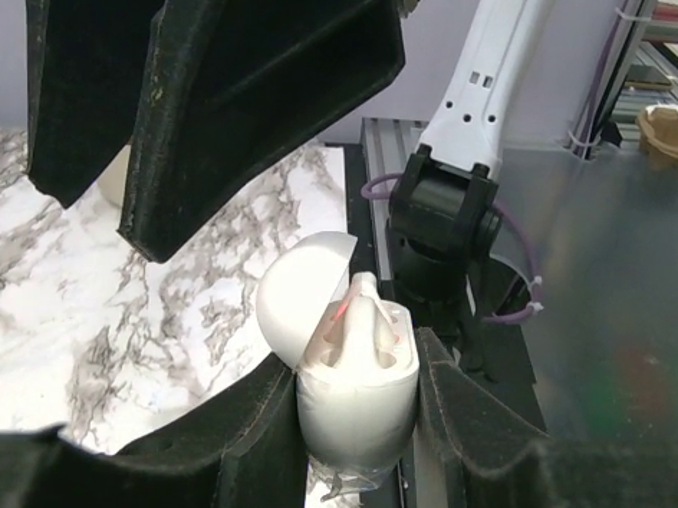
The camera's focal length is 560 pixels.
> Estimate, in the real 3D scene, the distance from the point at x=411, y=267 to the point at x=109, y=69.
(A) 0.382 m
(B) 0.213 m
A
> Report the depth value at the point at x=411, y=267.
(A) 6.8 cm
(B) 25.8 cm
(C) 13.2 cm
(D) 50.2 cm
D
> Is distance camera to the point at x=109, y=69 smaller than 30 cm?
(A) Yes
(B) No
A
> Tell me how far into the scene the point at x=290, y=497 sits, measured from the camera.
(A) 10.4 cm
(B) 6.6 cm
A
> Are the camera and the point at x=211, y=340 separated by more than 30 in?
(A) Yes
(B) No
B
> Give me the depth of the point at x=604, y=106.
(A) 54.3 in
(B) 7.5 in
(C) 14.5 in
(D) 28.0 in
D
